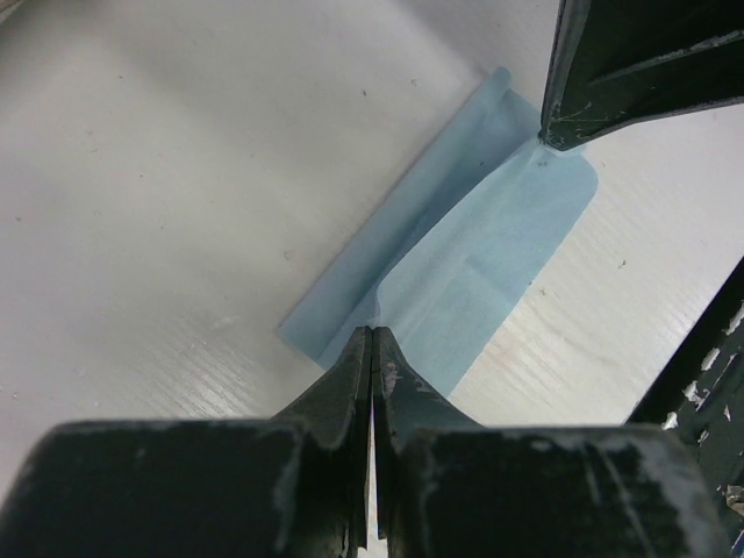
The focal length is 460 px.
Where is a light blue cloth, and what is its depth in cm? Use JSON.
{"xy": [437, 267], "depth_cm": 17.6}
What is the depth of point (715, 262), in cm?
20.2
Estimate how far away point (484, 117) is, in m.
0.184
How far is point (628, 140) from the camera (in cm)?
19.7
